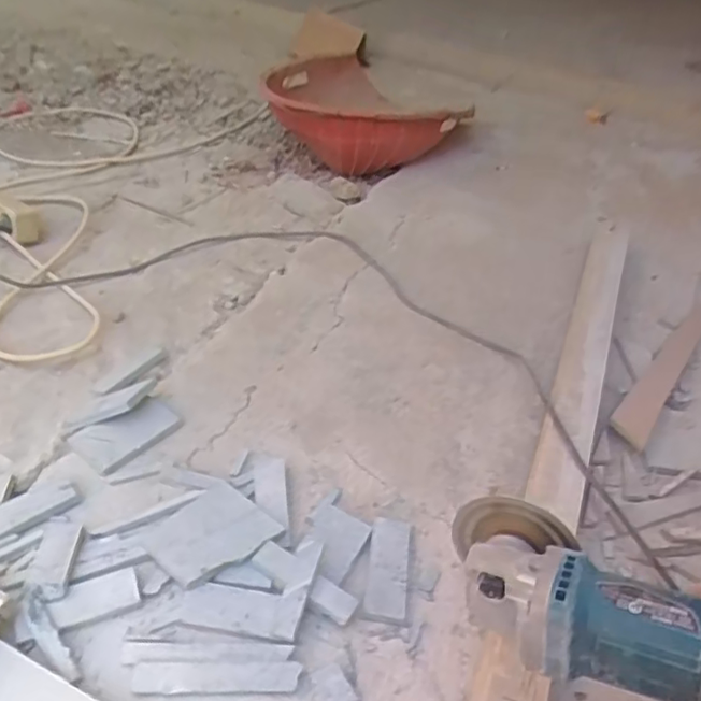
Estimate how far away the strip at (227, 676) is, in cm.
50.9
